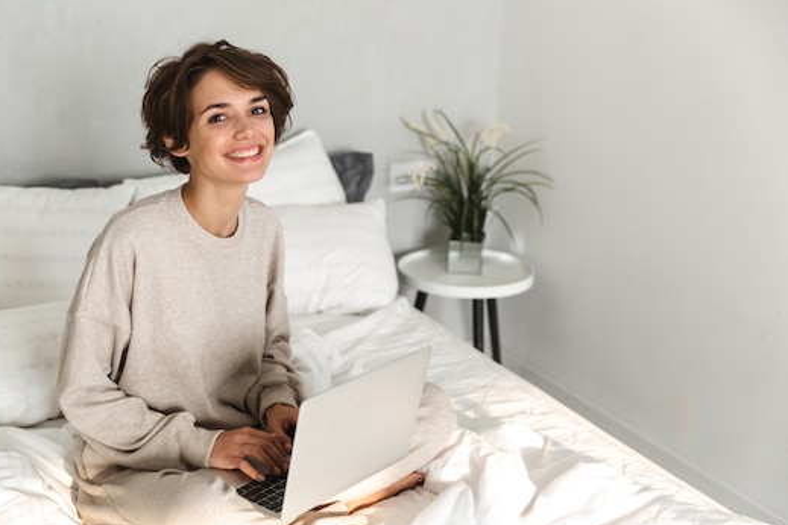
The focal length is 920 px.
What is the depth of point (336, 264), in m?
2.275
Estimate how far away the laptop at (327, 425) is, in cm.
123.3
